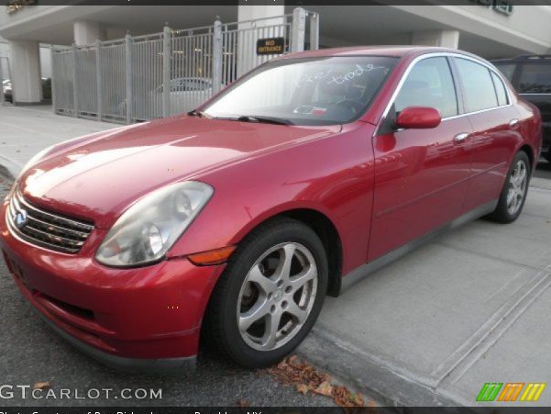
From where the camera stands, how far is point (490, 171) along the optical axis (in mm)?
3893

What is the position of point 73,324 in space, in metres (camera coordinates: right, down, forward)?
(-0.84, 0.49, 1.99)

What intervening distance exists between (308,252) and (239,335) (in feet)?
1.75

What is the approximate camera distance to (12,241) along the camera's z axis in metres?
2.25

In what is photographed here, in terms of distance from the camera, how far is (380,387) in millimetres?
2156

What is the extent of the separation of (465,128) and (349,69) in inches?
39.1

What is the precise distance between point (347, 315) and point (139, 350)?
4.30 feet

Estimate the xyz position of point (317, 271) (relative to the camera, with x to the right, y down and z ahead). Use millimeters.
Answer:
(216, 329, 2435)

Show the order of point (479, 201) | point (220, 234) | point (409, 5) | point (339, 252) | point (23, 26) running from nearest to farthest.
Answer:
point (220, 234)
point (339, 252)
point (479, 201)
point (409, 5)
point (23, 26)

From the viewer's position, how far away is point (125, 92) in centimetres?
1351

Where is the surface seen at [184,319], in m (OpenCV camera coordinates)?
(-0.36, 0.45, 1.91)

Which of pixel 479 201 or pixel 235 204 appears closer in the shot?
pixel 235 204

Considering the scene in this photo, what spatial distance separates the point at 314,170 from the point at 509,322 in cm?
146

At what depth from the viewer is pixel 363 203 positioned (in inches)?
102

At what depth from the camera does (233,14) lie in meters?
15.8

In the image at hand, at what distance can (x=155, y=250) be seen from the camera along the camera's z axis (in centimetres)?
187

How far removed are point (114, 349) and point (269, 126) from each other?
154 cm

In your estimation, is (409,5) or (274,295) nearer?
(274,295)

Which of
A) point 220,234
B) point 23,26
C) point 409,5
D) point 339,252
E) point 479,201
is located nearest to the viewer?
point 220,234

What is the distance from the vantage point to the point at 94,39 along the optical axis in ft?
59.4

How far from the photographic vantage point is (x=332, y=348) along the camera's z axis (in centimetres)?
246

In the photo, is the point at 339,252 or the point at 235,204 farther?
the point at 339,252

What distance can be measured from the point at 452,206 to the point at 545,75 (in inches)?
228
